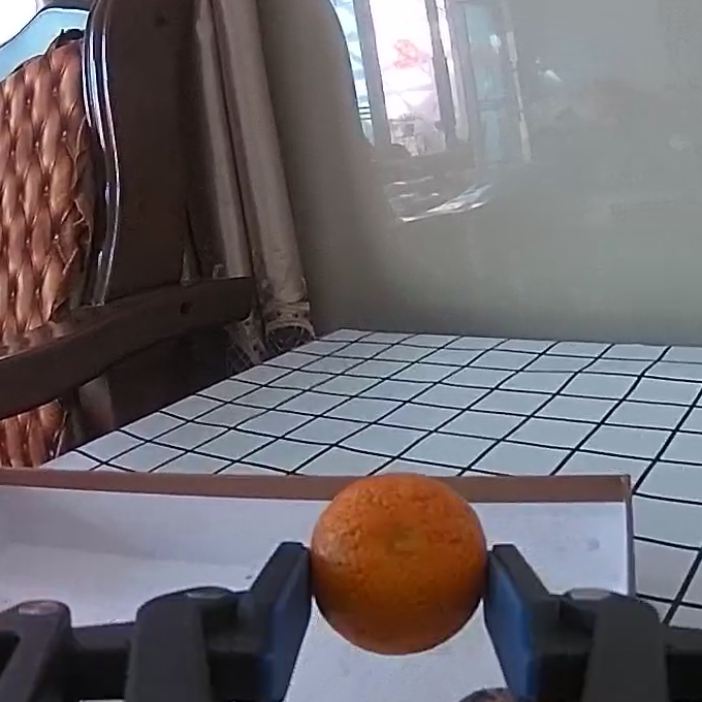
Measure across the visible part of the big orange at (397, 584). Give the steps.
Physical size ≈ 3.3 cm
Endpoints: (397, 475), (397, 653)
Size in pixels = 653 - 475 = 178 px
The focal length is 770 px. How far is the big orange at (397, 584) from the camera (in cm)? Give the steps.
Depth = focal length * physical size / size in pixels = 770 * 3.3 / 178 = 14.3 cm
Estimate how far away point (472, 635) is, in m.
0.275
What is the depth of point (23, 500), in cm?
37.0
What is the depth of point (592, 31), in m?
0.571
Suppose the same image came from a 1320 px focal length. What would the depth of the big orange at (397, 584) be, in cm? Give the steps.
Depth = focal length * physical size / size in pixels = 1320 * 3.3 / 178 = 24.5 cm
